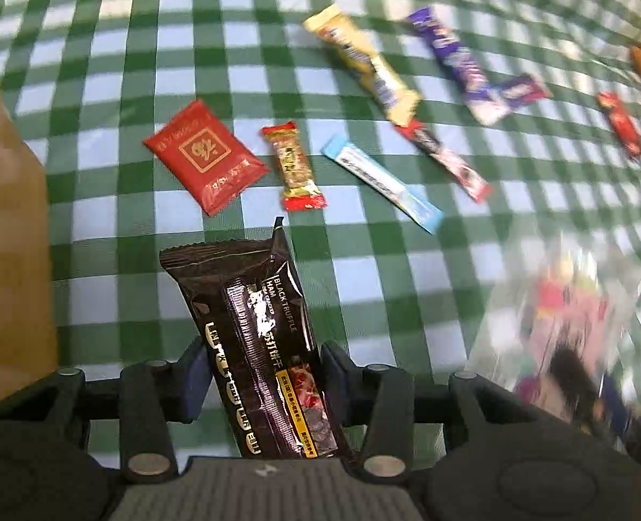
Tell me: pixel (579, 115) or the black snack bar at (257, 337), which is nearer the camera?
the black snack bar at (257, 337)
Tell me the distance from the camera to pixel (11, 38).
27.4 centimetres
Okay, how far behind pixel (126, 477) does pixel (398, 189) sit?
27.6 centimetres
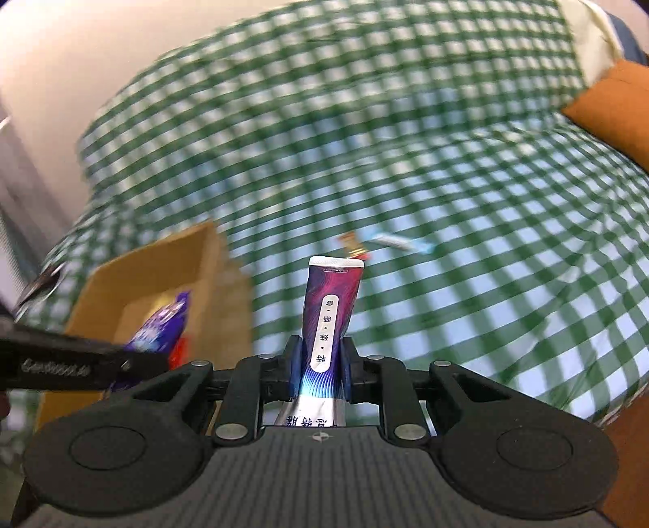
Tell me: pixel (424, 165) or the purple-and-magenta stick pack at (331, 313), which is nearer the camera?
the purple-and-magenta stick pack at (331, 313)
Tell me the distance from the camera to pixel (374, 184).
62.2 centimetres
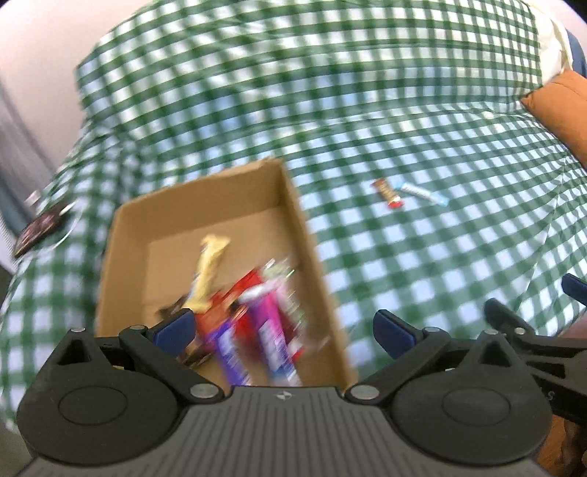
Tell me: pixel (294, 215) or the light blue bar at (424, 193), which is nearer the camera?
pixel (294, 215)
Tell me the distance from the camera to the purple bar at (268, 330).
31.7 centimetres
